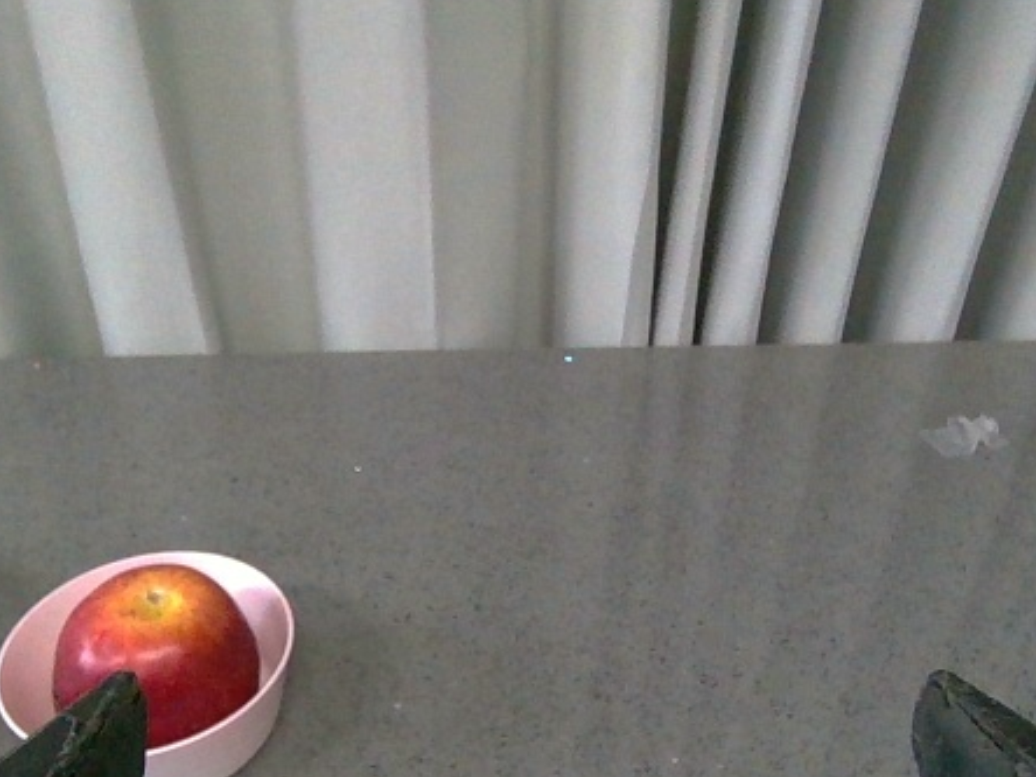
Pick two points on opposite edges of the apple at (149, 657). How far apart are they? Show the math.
True size: about 7.6 cm
Opposite edges: (57, 703), (241, 612)
Size in pixels = sqrt((241 - 57)^2 + (703 - 612)^2) = 205 px
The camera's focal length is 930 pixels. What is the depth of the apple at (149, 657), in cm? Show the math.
Distance = focal length * true size / size in pixels = 930 * 7.6 / 205 = 34.5 cm
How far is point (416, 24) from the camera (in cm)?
58.2
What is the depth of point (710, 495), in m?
0.551
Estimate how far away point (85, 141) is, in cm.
62.3
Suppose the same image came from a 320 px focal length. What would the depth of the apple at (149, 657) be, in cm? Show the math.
Distance = focal length * true size / size in pixels = 320 * 7.6 / 205 = 11.9 cm
